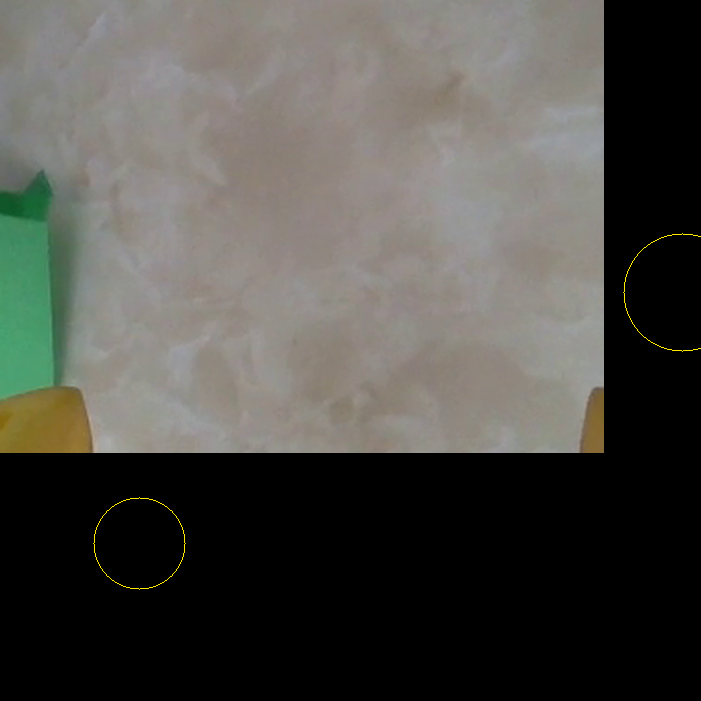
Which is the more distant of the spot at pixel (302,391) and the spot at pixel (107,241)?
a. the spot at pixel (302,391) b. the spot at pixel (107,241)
b
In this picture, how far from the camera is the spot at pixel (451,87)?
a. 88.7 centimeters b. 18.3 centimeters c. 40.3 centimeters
b
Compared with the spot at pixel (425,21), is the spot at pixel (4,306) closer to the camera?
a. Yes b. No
b
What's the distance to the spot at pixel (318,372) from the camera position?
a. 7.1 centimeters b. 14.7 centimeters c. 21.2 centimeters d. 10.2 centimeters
c
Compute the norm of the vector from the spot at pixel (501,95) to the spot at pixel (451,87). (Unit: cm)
1.4 centimeters
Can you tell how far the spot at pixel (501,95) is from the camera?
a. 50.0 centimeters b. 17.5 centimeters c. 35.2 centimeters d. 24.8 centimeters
b
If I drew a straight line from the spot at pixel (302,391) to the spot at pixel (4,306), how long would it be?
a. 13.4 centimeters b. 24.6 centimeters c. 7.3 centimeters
a
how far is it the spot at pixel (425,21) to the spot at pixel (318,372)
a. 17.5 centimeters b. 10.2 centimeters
b
